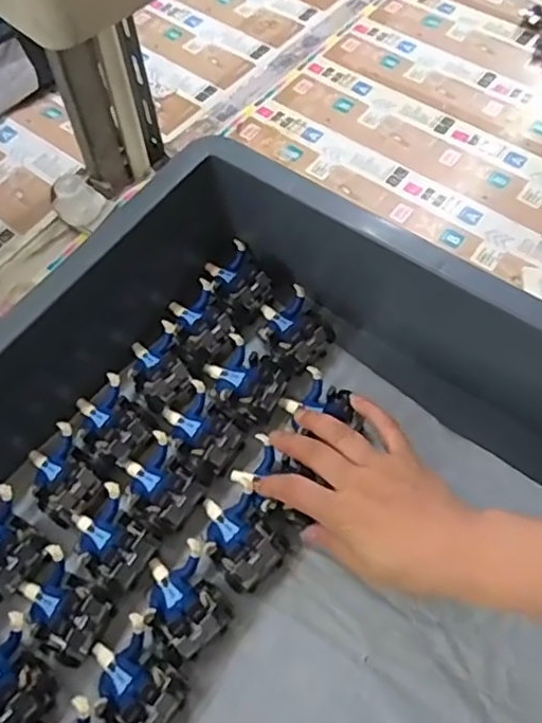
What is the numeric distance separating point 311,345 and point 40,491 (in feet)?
0.713

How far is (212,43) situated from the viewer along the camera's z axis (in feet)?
2.503

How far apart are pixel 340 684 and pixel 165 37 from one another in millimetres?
697

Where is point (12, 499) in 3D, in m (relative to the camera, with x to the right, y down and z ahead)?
(-0.180, 0.094, 0.472)

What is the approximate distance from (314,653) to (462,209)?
417mm

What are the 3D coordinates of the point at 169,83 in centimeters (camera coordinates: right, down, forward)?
(-11.5, -31.7, 72.8)

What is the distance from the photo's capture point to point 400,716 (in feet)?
1.375

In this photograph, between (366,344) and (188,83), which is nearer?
(366,344)

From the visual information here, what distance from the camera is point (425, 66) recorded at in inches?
28.87

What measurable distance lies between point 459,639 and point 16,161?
573 mm

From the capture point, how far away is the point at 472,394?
50.4 cm

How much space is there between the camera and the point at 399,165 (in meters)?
0.658

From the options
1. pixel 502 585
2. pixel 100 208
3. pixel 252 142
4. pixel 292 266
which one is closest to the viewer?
pixel 502 585

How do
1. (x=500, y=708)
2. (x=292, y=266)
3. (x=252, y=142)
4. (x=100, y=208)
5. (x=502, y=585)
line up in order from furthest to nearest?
(x=252, y=142)
(x=100, y=208)
(x=292, y=266)
(x=500, y=708)
(x=502, y=585)

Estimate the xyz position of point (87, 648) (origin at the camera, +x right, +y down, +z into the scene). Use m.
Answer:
(-0.117, 0.181, 0.440)

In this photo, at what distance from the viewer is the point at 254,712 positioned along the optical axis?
42.5cm

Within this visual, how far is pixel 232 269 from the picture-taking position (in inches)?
21.91

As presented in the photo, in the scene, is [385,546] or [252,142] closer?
[385,546]

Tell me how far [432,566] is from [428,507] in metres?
0.033

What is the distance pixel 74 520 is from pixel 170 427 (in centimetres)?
9.1

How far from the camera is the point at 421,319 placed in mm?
473

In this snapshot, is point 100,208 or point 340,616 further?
point 100,208

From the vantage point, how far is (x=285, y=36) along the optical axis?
0.766 m
